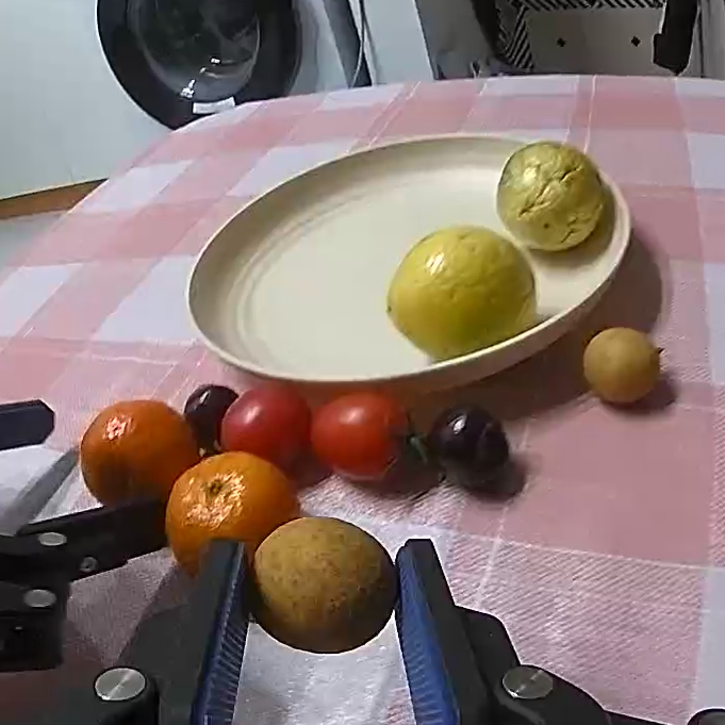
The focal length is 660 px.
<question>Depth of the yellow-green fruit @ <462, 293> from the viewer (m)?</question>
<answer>0.202</answer>
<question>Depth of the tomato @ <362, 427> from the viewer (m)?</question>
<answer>0.197</answer>
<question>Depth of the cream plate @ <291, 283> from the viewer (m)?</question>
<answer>0.310</answer>
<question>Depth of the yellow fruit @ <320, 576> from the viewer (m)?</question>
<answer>0.111</answer>
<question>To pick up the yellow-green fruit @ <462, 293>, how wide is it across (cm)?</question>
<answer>5.0</answer>
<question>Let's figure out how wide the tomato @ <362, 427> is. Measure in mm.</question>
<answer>29</answer>
